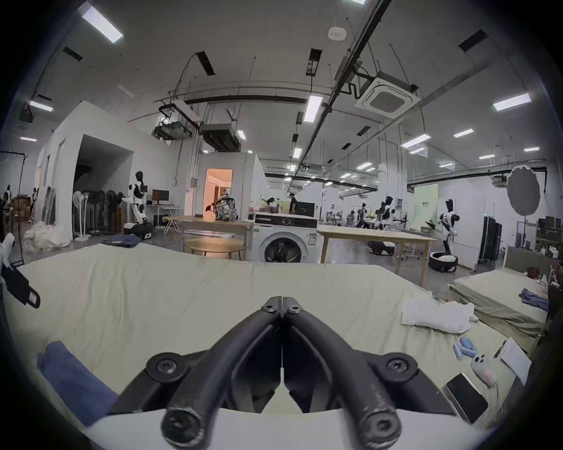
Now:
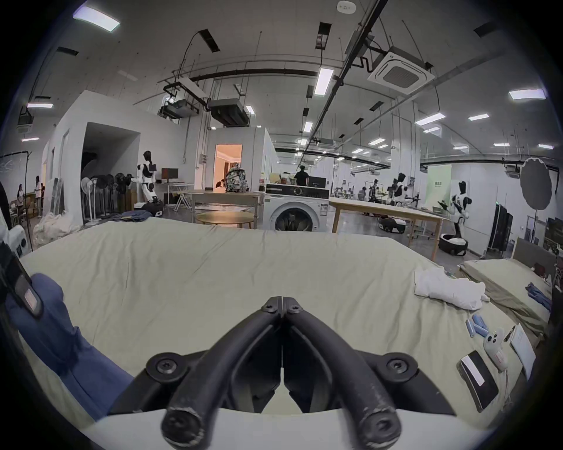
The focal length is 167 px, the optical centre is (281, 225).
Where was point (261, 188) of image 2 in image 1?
[250, 217]
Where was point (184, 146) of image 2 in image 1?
[175, 168]
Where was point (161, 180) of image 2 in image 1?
[151, 202]
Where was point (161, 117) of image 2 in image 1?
[155, 137]
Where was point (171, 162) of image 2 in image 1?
[162, 184]
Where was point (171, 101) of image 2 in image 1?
[166, 122]
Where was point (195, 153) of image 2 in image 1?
[186, 176]
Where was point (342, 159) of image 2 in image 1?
[330, 184]
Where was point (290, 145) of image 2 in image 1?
[279, 171]
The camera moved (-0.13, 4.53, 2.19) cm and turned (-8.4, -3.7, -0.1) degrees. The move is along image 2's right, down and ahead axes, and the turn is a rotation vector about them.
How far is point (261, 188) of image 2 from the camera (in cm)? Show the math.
Match in image 1: (250, 217)
Lens distortion: small
With the camera's turn undone = (250, 217) rotated by (8.4, 3.7, 0.1) degrees = (261, 192)
Shift in y = 192 - 188 = 4 px, too small to triangulate
Depth by eye: about 196.4 cm
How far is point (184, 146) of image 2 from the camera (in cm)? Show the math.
Match in image 1: (175, 168)
Lens distortion: too large to triangulate
Depth by eye: about 518.3 cm
